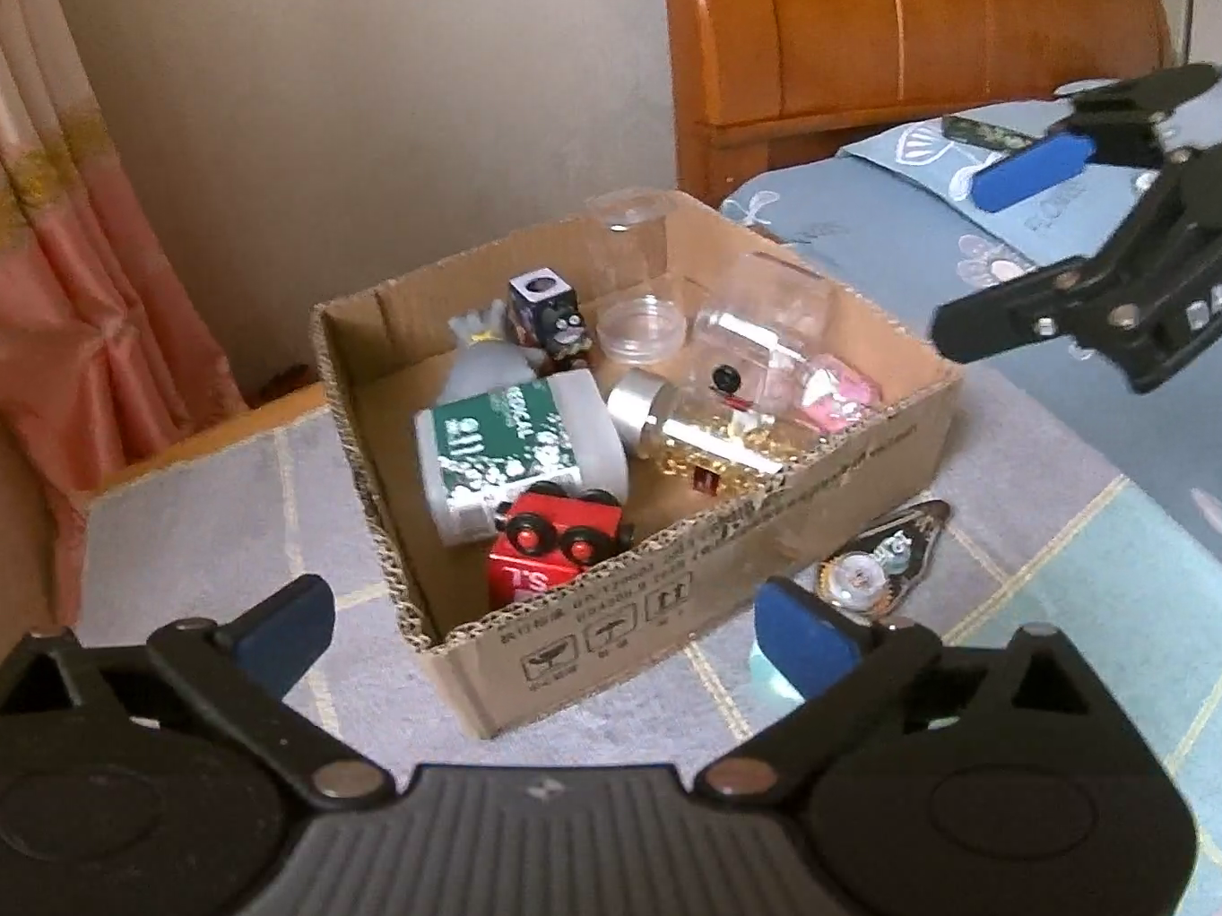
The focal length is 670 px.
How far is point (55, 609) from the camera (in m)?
0.519
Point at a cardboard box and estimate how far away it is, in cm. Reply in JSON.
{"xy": [509, 666], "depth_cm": 21.3}
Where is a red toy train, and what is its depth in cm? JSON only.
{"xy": [554, 536], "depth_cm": 24.2}
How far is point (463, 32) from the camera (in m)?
0.762
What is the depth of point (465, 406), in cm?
30.0
